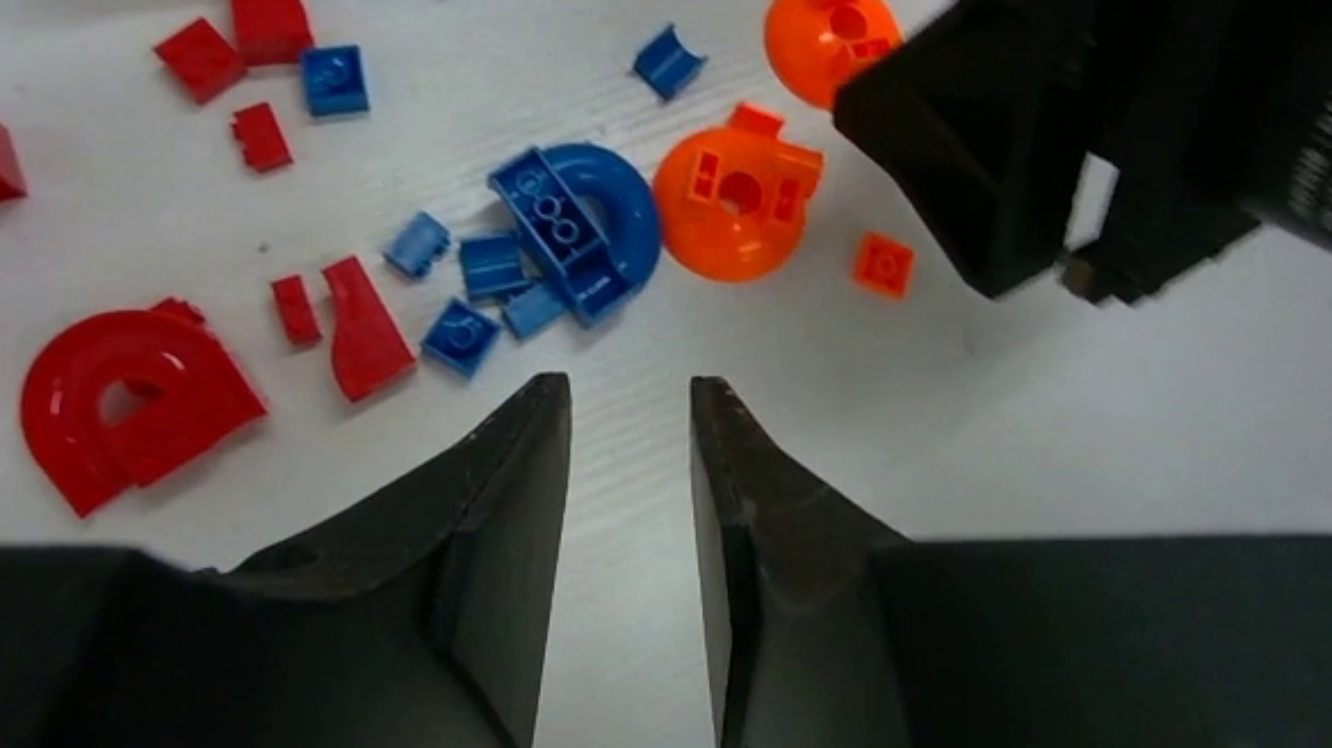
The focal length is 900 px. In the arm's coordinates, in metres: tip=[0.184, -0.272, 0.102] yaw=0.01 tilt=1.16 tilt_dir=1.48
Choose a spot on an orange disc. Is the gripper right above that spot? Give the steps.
Orange disc: pixel (831, 23)
Where the gripper would land: (572, 450)
Error right in the image ≈ 0.077 m
Error up in the image ≈ 0.134 m
Image right, in the arm's axes = (cos(yaw), sin(yaw)) = (cos(0.01), sin(0.01)) = (1.000, 0.010)
Image up, in the arm's axes = (-sin(yaw), cos(yaw)) = (-0.010, 1.000)
Move = error right × image right + error up × image up = 0.077 × (1.000, 0.010) + 0.134 × (-0.010, 1.000) = (0.076, 0.135) m
Target = tip + move = (0.184, -0.272) + (0.076, 0.135) = (0.260, -0.137) m
Distance to move = √(0.076² + 0.135²) = 0.155 m
Lined up (within 0.02 m)? 0.155 ≥ 0.02, so no
